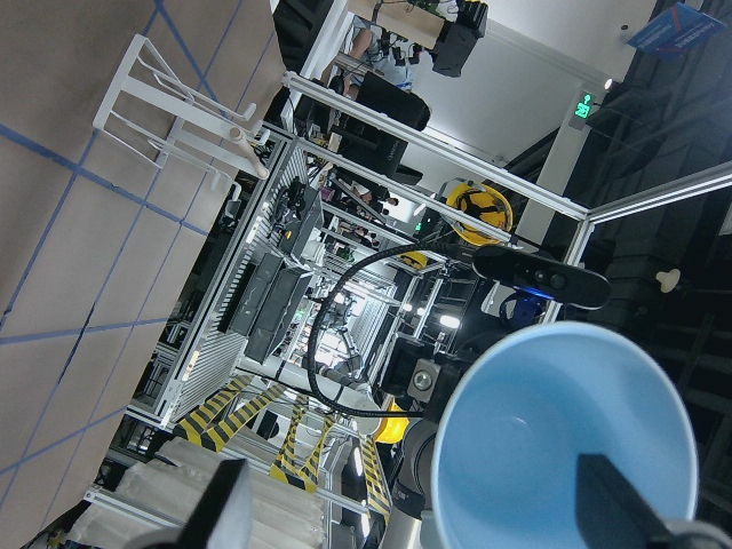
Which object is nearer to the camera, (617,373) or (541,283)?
(617,373)

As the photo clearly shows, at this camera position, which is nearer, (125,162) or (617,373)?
(617,373)

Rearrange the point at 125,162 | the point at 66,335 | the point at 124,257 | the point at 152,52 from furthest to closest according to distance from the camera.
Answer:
the point at 124,257
the point at 66,335
the point at 125,162
the point at 152,52

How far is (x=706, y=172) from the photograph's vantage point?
107.3cm

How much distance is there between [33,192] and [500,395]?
0.608m

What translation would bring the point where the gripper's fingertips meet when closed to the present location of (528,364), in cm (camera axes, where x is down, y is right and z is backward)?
(-2.4, 4.8, -4.1)

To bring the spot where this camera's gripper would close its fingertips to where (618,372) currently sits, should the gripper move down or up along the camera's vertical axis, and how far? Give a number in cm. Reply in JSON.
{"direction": "up", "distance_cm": 2.4}

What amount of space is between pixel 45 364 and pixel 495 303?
74.1cm

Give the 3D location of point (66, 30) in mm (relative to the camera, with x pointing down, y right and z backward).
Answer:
(-254, -312, -545)

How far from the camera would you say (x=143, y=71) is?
0.720 m

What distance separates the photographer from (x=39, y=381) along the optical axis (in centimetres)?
82.7

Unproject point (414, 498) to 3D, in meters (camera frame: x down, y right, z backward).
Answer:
(0.229, 0.047, -0.548)

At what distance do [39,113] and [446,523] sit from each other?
59.0 centimetres

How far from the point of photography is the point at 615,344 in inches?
6.95

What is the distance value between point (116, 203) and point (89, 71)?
250 millimetres

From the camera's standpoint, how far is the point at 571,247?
58.80 inches

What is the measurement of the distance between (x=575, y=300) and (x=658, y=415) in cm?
15.2

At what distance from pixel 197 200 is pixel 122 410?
580 mm

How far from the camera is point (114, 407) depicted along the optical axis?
1263 millimetres

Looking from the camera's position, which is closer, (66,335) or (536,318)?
(536,318)

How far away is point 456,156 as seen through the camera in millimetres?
1420

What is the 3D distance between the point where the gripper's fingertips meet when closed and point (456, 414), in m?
0.058

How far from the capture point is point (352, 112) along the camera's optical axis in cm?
141.1

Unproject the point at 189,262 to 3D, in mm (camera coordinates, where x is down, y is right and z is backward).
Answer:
(-35, -450, -1327)

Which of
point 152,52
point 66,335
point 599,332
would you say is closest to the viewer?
point 599,332

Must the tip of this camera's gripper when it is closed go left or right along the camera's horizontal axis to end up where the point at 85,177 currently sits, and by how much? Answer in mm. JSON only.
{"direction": "left", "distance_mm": 388}

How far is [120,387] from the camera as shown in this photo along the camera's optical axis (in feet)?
4.043
